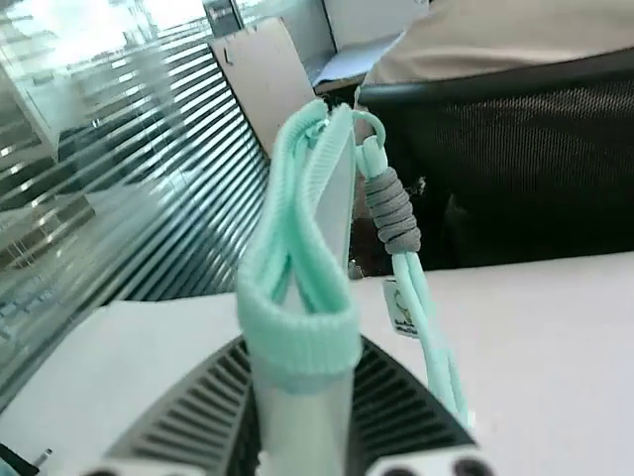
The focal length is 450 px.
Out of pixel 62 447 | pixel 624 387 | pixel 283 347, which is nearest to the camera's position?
pixel 283 347

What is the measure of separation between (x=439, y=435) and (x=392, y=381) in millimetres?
16

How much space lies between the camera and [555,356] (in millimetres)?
313

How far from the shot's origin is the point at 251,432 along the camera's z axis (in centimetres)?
9.3

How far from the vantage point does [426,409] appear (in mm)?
93

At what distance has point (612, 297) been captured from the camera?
335 mm

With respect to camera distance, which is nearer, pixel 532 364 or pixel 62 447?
pixel 532 364

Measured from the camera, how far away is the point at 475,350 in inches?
13.44

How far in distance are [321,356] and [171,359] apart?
450 millimetres

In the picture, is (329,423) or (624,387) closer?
(329,423)

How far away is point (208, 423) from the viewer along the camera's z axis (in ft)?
0.291

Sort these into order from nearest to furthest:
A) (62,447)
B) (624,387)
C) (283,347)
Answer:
(283,347)
(624,387)
(62,447)

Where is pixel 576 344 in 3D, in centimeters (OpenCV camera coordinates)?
(18.1, 7.0, 31.5)

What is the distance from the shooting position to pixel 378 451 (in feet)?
0.288

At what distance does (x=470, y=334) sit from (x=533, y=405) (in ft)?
0.248

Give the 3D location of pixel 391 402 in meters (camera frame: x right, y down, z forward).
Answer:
(0.016, 0.034, 0.096)

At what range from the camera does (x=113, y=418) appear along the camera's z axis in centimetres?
44.6

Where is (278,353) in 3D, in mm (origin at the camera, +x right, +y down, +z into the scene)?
(-7, 20, 83)

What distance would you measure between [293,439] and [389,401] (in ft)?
0.072

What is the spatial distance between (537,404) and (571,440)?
30mm

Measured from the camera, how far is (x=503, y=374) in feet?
1.038

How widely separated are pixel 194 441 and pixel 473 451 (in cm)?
5.2

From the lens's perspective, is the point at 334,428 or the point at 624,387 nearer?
the point at 334,428
